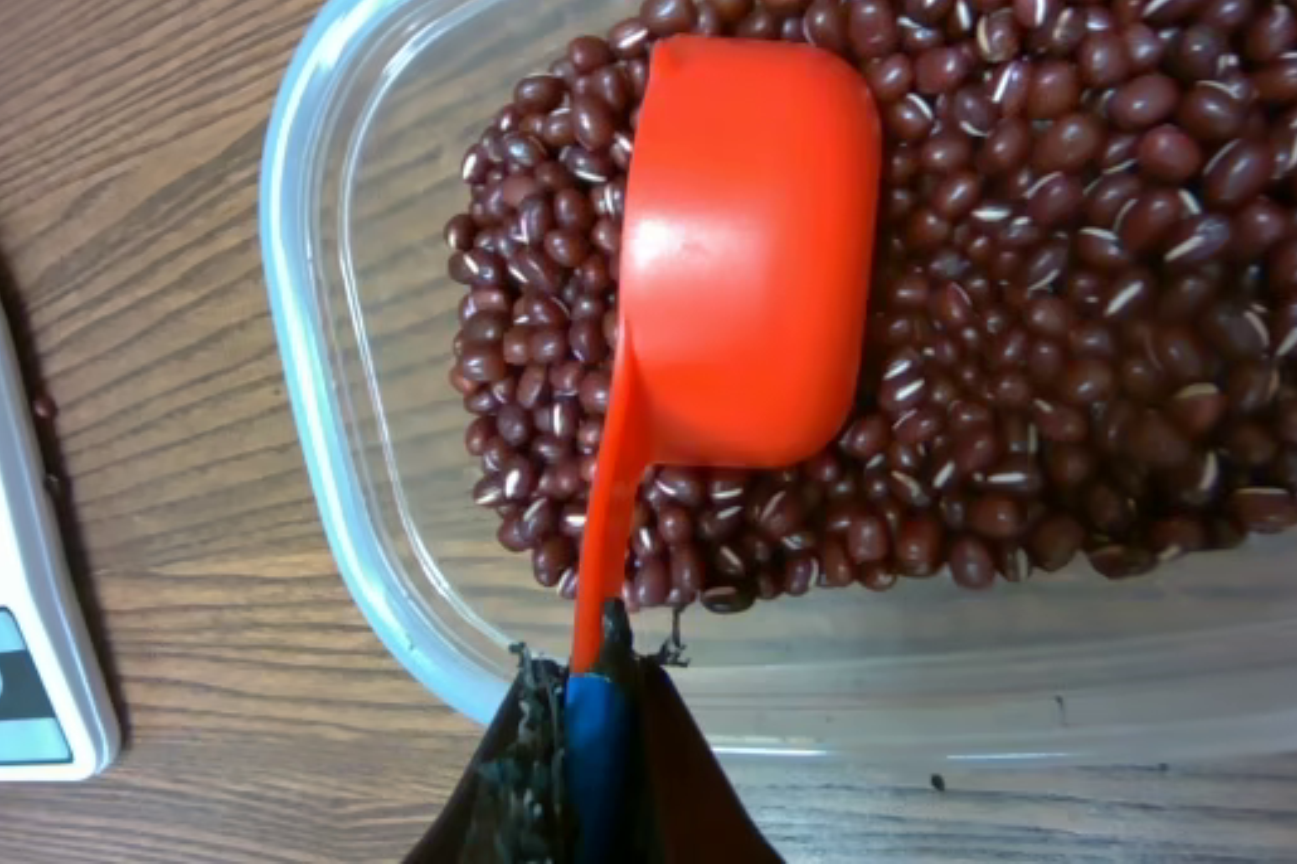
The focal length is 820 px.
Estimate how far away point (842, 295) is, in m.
0.102
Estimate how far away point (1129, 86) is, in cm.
10.3
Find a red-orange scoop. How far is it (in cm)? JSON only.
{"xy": [751, 200], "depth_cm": 9.8}
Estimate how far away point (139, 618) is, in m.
0.261
